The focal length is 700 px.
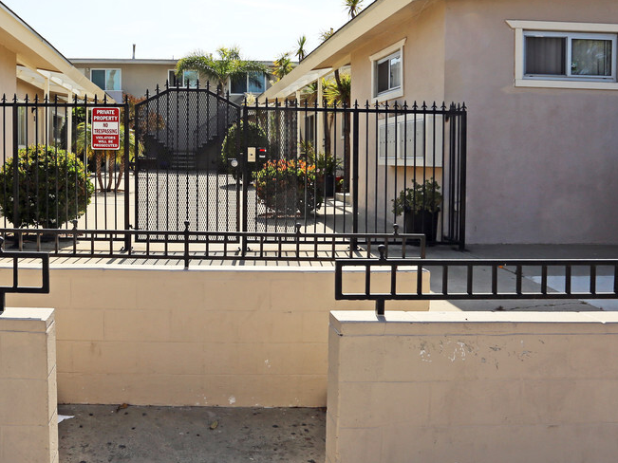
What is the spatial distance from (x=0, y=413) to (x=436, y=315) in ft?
7.10

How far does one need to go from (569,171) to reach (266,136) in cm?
575

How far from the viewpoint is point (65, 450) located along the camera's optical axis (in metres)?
4.16

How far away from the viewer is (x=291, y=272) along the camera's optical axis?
495cm

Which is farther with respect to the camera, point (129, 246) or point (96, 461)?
point (129, 246)

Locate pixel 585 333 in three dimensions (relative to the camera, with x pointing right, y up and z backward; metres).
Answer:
(1.31, -0.49, -3.62)

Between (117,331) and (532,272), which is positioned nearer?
(117,331)

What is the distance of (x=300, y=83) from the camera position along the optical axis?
60.6 feet

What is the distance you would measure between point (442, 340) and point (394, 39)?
9172mm

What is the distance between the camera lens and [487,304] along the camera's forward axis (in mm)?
6231

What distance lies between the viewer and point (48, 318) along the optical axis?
320cm

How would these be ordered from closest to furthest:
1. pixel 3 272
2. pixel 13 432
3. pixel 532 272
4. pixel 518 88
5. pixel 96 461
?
pixel 13 432
pixel 96 461
pixel 3 272
pixel 532 272
pixel 518 88

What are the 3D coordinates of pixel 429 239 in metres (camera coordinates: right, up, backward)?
(1.57, -0.10, -9.62)

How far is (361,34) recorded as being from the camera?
1178cm

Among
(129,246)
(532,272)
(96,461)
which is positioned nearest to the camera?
(96,461)

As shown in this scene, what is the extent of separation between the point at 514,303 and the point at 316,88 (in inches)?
615

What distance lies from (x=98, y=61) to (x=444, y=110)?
915 inches

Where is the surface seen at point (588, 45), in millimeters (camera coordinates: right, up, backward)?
(3656, 2492, -9796)

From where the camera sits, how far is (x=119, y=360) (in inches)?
191

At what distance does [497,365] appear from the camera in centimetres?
354

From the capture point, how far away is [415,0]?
30.0 feet

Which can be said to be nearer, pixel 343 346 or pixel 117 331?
pixel 343 346

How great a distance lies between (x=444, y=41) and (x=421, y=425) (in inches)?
269
